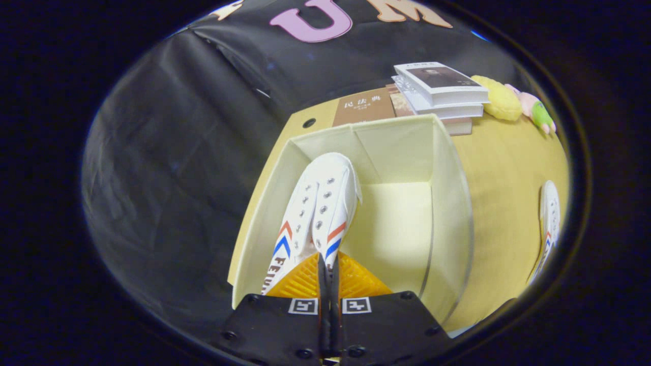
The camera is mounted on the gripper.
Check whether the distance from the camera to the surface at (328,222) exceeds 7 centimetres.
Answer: Yes
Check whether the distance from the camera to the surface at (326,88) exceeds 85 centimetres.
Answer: No
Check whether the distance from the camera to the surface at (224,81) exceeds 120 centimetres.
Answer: No
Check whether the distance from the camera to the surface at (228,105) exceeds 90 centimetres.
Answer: No
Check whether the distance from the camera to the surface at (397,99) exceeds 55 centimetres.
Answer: No
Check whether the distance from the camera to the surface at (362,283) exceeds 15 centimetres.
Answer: No
